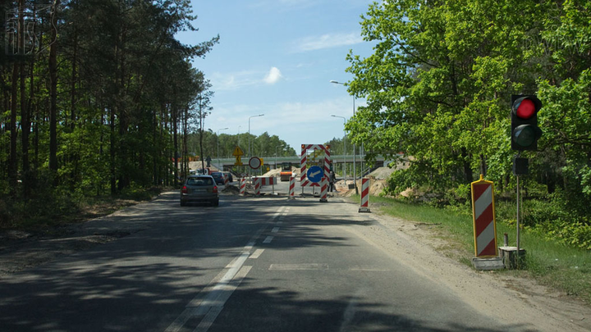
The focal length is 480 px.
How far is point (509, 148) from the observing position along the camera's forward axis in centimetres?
1284

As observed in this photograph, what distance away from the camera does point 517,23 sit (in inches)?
739

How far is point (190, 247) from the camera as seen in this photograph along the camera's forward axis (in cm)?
1023

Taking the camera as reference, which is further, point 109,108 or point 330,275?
point 109,108

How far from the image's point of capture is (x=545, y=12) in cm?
1769

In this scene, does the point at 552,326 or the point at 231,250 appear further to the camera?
the point at 231,250

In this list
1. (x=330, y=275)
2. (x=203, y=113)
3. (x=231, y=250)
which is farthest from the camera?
(x=203, y=113)

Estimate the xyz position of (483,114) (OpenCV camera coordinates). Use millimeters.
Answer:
(7476, -2061, 19016)

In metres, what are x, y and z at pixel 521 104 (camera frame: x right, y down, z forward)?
(3.59, -0.98, 7.57)

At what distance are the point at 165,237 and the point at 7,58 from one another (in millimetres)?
6944

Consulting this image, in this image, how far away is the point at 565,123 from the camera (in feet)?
41.2

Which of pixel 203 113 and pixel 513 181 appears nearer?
pixel 513 181

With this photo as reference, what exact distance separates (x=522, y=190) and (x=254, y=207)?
15347 millimetres

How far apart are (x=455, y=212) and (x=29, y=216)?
16.0 m

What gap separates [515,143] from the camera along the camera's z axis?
7.58m

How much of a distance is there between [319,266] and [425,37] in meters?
17.0

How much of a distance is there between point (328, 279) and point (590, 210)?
13471 millimetres

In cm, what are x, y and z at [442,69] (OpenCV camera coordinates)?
(681, -448, 2205)

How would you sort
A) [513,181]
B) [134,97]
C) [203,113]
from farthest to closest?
[203,113] > [134,97] > [513,181]

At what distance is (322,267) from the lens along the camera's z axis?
792cm

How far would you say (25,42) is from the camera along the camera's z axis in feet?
63.7

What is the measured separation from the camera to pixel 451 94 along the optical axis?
23.2m

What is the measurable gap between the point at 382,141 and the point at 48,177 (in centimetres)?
1482
